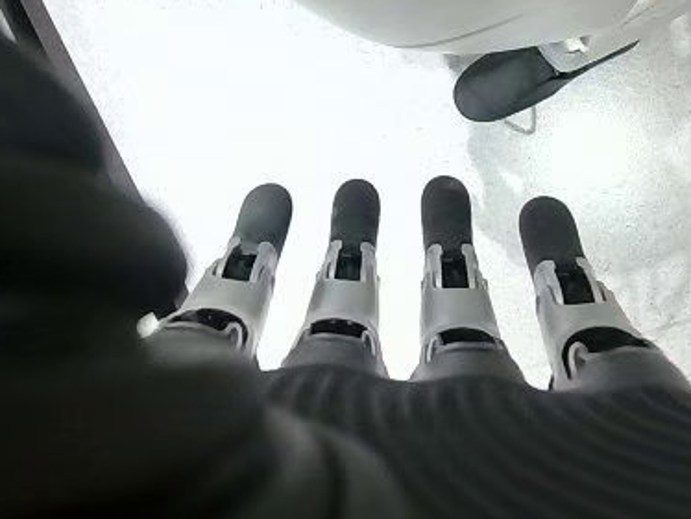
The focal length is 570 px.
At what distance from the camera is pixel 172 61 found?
70.4 centimetres

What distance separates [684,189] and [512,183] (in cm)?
17.8

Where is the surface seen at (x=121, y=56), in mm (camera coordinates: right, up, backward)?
(-280, 256, -716)

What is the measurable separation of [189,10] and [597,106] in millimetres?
498

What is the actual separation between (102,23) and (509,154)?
528 millimetres

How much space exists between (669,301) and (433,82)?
35.3 centimetres

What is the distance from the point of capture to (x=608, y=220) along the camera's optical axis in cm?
63.7

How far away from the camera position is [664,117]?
613 mm

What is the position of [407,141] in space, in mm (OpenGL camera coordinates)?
(73, 140, -664)

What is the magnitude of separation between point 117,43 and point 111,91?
61 mm

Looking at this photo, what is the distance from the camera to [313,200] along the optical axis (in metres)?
0.692

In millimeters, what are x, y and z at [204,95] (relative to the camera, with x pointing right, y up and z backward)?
(-174, 204, -701)

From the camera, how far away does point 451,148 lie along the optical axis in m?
0.657

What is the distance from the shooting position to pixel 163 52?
0.705 meters

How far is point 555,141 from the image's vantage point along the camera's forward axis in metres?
0.636

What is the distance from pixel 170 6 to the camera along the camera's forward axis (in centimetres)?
69.7

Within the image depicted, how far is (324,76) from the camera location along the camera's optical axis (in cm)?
67.1
